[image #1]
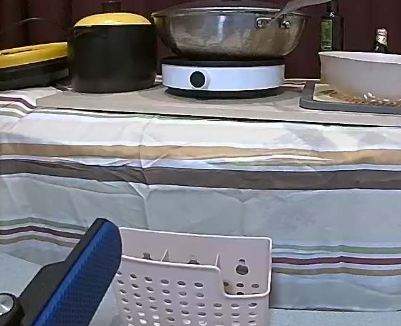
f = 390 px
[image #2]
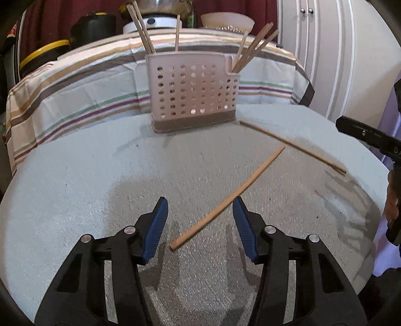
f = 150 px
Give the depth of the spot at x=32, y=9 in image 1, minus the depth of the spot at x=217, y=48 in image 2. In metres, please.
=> 0.766
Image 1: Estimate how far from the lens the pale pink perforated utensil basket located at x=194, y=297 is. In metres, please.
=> 0.411
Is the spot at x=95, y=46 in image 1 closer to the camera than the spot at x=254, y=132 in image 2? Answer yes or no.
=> no
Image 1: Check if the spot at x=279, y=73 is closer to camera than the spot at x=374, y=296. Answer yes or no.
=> no
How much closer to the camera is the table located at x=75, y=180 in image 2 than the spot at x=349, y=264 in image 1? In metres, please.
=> 0.393
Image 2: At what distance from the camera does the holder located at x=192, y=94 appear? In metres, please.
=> 0.262
